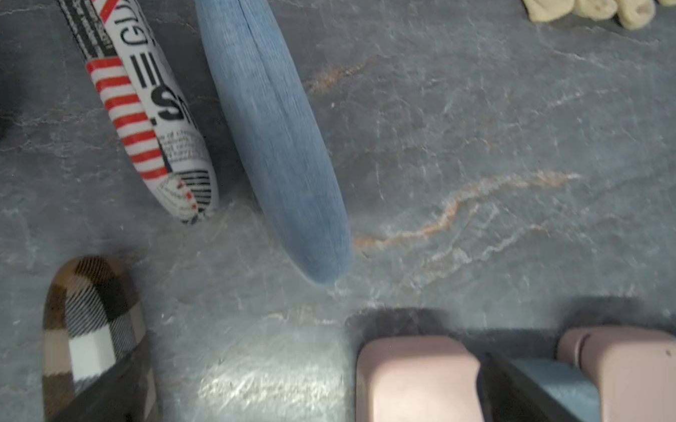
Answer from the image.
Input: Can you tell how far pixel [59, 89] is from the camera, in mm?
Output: Pixel [59, 89] sits about 174 millimeters away.
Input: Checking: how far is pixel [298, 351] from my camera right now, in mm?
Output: I'd say 210 millimeters.
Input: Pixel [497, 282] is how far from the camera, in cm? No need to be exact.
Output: 24 centimeters from the camera.
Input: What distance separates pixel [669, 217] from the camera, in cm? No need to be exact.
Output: It's about 27 centimeters away.
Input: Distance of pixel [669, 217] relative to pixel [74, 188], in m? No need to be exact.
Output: They're about 0.40 meters apart.
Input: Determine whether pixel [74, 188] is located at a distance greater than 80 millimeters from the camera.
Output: Yes.
